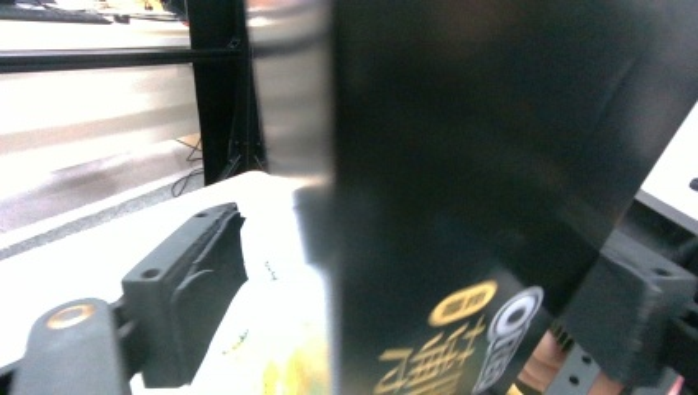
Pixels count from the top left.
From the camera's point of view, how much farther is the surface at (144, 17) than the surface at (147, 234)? around 109.3 cm
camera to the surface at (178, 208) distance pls around 53.4 cm
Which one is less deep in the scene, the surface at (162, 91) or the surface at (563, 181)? the surface at (563, 181)
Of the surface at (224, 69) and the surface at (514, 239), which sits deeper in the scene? the surface at (224, 69)
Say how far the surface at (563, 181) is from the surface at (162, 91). around 180.8 cm
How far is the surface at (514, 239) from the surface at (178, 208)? around 54.4 cm
